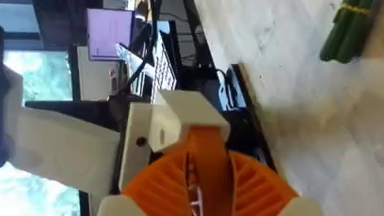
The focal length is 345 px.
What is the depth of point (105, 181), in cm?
28.5
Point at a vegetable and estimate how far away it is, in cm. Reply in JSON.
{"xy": [354, 26], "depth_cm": 25.5}
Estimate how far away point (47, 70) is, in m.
3.236
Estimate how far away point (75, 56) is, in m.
2.913
